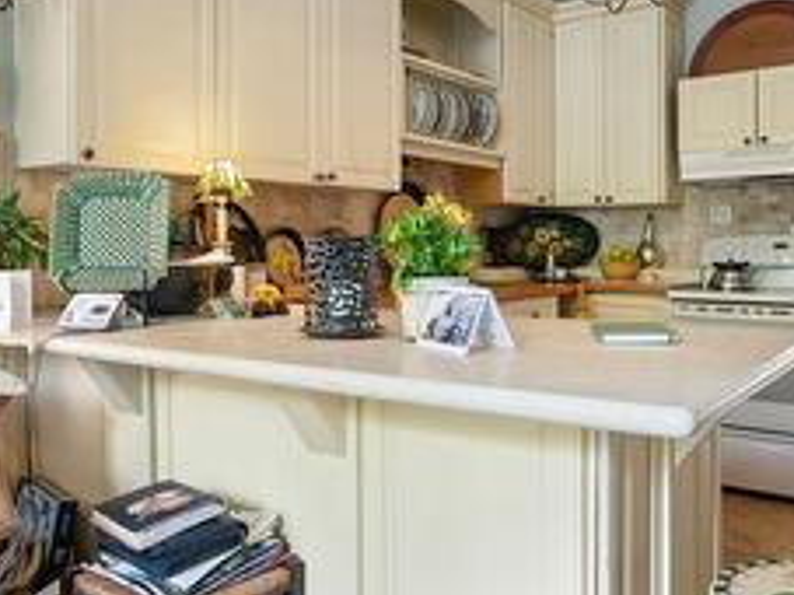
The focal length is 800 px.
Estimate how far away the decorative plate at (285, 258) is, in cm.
329.5
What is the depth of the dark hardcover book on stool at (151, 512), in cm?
160.2
